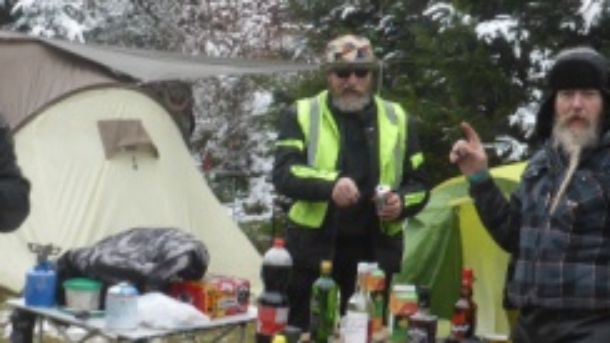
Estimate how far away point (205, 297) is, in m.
3.924
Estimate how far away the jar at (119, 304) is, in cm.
351.0
